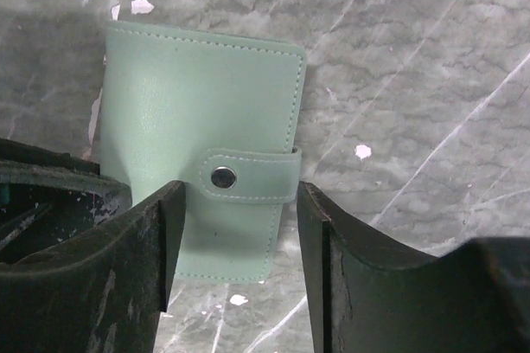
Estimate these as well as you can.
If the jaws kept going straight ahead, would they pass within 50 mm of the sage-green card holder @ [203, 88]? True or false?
true

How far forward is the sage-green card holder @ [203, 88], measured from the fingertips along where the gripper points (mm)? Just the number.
26

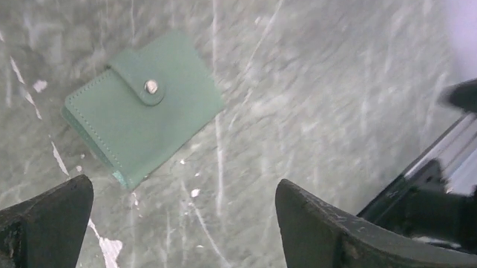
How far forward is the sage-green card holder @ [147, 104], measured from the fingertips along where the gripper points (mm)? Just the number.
95

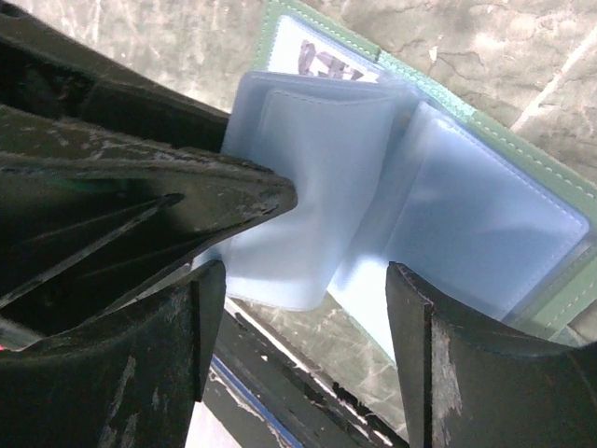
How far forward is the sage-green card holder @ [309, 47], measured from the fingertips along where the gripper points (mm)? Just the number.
83

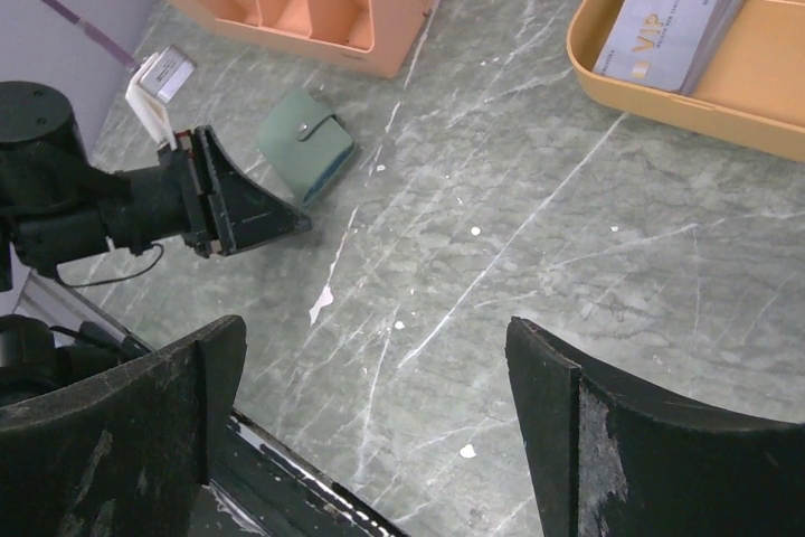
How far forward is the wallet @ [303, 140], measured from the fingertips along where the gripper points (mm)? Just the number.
314

